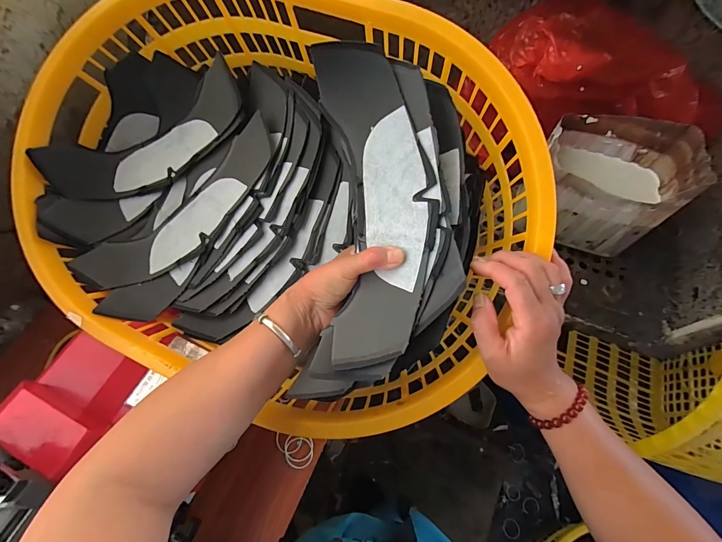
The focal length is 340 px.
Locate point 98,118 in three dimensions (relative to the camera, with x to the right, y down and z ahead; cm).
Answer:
(-37.1, -21.5, 48.6)

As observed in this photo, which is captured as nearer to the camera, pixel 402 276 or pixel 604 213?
pixel 402 276

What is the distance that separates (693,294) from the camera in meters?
0.560

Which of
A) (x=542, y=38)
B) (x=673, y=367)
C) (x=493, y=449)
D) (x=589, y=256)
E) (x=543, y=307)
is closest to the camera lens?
(x=543, y=307)

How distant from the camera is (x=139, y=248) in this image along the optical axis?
465 mm

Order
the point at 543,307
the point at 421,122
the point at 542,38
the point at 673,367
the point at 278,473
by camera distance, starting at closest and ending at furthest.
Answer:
the point at 543,307 < the point at 421,122 < the point at 542,38 < the point at 278,473 < the point at 673,367

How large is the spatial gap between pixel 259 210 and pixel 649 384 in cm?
109.4

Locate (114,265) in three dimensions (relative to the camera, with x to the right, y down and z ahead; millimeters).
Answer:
(-322, -7, 449)

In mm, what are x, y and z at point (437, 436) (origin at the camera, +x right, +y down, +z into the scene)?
(270, 584, 1216)

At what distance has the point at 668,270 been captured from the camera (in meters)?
0.612

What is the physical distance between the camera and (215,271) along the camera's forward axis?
450 millimetres

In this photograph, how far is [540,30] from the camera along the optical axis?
19.89 inches

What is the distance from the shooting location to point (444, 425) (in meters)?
1.223

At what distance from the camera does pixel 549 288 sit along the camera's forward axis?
30.3cm

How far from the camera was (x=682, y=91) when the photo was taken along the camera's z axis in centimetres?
55.0

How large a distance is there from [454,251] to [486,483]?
116.2cm

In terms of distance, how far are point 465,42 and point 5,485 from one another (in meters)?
0.611

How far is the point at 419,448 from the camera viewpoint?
3.937 feet

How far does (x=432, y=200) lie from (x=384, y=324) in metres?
0.118

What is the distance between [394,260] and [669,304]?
58.2 cm

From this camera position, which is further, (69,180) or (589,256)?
(589,256)

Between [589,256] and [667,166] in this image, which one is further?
[589,256]

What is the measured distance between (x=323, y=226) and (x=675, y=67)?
589 mm
